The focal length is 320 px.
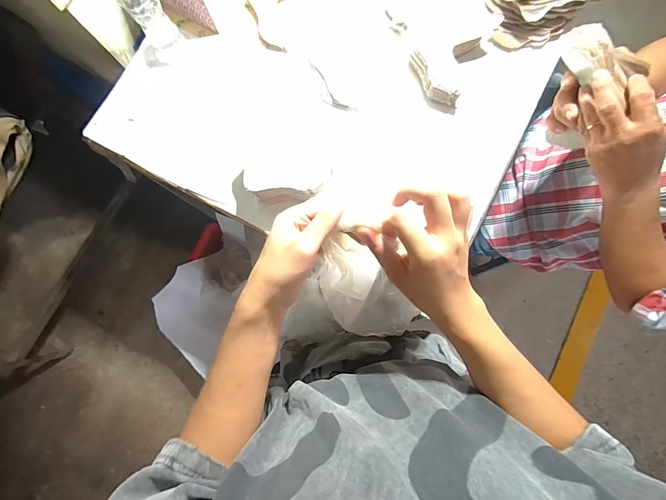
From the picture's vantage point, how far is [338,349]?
0.510 metres

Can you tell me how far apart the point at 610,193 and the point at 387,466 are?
49.4cm

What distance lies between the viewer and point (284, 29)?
0.617 meters

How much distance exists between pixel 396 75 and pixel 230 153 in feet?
1.139

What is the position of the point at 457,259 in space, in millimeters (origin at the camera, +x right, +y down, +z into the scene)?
(117, 9, 298)

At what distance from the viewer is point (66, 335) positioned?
1.456m

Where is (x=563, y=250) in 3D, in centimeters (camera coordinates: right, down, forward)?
(50.2, 0.0, 69.0)

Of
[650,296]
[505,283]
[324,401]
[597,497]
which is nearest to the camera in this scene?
[597,497]

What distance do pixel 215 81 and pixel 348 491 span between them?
2.257 feet

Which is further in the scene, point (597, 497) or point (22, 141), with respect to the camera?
point (22, 141)

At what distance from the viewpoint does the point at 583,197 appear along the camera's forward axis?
24.01 inches

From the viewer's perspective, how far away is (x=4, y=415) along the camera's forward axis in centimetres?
140.4

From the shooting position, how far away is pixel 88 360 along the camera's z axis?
147.1cm

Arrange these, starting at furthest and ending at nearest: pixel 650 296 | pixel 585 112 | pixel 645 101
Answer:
pixel 650 296, pixel 585 112, pixel 645 101

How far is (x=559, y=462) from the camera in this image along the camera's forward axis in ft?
0.829

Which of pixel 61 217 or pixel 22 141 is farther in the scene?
pixel 61 217

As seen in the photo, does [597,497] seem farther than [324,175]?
No

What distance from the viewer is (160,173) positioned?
0.586 m

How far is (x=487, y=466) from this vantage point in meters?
0.237

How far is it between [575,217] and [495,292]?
2.588 feet

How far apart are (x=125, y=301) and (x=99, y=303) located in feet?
0.413

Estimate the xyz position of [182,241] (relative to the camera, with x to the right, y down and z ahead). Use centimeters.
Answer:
(-69.8, -3.8, 147.1)

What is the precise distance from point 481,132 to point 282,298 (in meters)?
0.491
